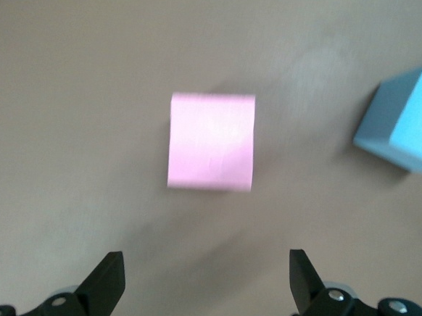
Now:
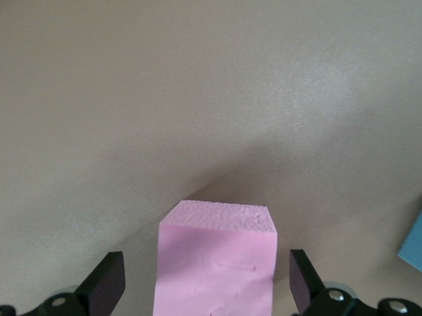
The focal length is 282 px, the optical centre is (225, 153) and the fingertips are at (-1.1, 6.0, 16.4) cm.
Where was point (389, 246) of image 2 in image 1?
[345, 136]
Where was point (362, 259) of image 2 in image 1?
[325, 148]
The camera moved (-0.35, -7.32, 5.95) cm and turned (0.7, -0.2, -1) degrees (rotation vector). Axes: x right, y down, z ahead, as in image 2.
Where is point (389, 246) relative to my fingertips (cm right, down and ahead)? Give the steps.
Match in image 1: (345, 136)
Lens distortion: small
Corrected for the turn = (345, 136) rotated by (-0.7, 0.2, 1) degrees = (346, 142)
Parallax in y = 142 - 246 = -104 px
Pixels from centre = 142 - 153 = -11 px
Depth = (focal length * move down - pixels from centre * move ahead) / parallax = (282 * (-7.32) - (-11) * 5.95) / (-104) = (-2064.24 - (-65.45)) / (-104) = -1998.79 / (-104) = 19.2 cm
Right of the camera ~ 11.4 cm
Down from the camera ~ 6.4 cm
Offset = (right, down, depth) - fingertips = (11.4, 6.4, 19.2) - (-1.1, 6.0, 16.4) = (12.5, 0.4, 2.8) cm
Between the fingers? no
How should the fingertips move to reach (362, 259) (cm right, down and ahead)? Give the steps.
Match in image 1: (325, 148)
Lens distortion: small
Corrected for the turn = (325, 148) rotated by (-0.7, 0.2, 1) degrees = (326, 153)
Parallax in y = 153 - 259 = -106 px
Pixels from centre = 153 - 153 = 0 px
Depth = (focal length * move down - pixels from centre * move ahead) / parallax = (282 * (-7.32) - 0 * 5.95) / (-106) = (-2064.24 - 0) / (-106) = -2064.24 / (-106) = 19.5 cm
Right of the camera = (x - centre x) * depth / focal length = (362 - 225) * 19.5 / 282 = 9.5 cm
Down from the camera = (y - centre y) * depth / focal length = (259 - 153) * 19.5 / 282 = 7.3 cm
Offset = (right, down, depth) - fingertips = (9.5, 7.3, 19.5) - (-1.1, 6.0, 16.4) = (10.6, 1.3, 3.1) cm
Between the fingers? no
